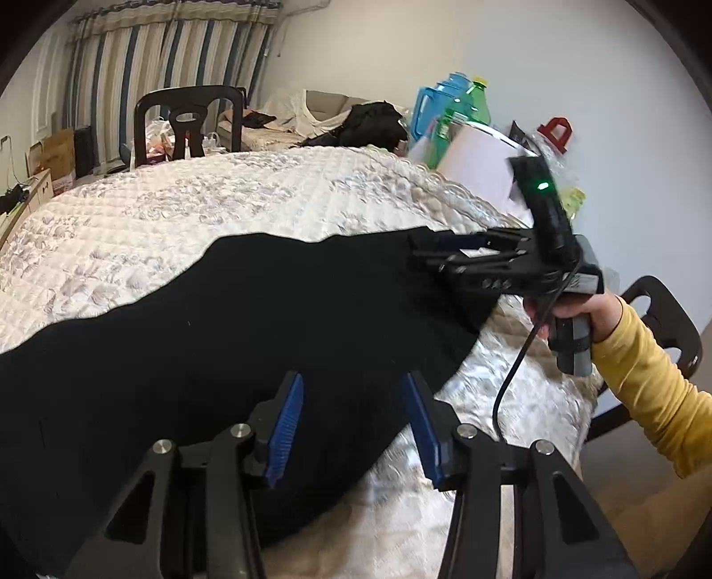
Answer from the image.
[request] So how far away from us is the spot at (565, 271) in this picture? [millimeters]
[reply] About 145 millimeters.
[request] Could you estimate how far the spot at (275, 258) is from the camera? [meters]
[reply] About 0.241 meters.
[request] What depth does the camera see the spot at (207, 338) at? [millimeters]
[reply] About 164 millimeters.
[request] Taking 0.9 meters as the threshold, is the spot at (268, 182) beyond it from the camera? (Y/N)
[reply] N.
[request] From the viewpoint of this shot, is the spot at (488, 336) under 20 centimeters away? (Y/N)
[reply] N.
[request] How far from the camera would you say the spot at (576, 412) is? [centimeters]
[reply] About 20.5 centimeters.
